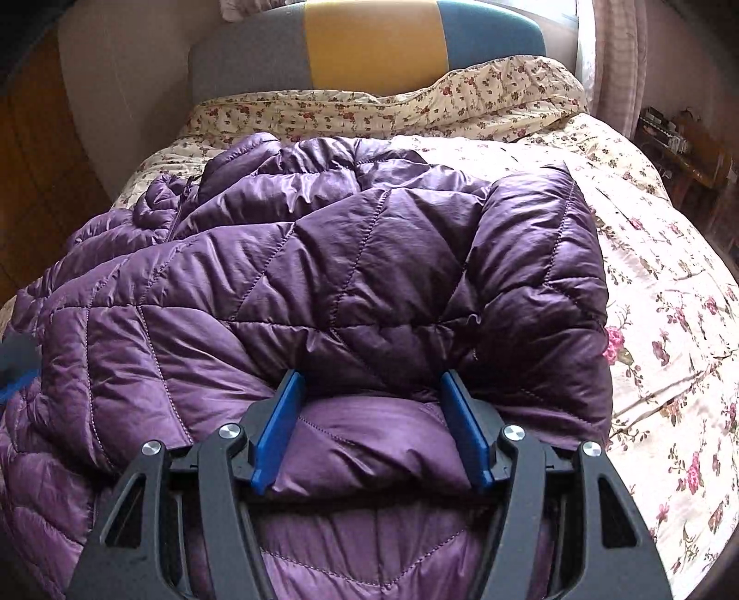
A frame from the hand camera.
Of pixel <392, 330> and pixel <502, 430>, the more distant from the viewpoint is pixel <392, 330>.
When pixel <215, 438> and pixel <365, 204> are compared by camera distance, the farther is pixel <365, 204>.
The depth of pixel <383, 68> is 21.4 inches.
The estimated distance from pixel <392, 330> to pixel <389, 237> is 1.4 inches.
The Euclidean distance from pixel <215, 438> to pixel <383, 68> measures 32.7 inches.
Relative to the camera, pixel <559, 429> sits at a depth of 2.7 inches.
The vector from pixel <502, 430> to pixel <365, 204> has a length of 4.0 inches.
